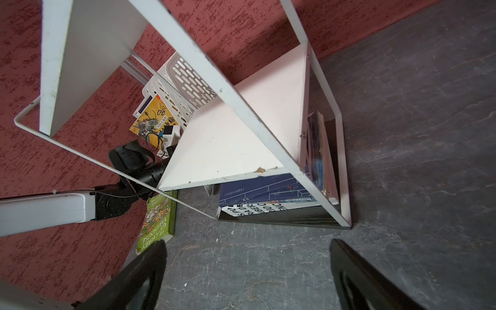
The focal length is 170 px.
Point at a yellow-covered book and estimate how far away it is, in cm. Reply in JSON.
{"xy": [155, 117], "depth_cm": 64.8}
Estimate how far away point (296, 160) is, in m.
0.15
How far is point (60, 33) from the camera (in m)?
0.10
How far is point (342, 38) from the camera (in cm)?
47.6
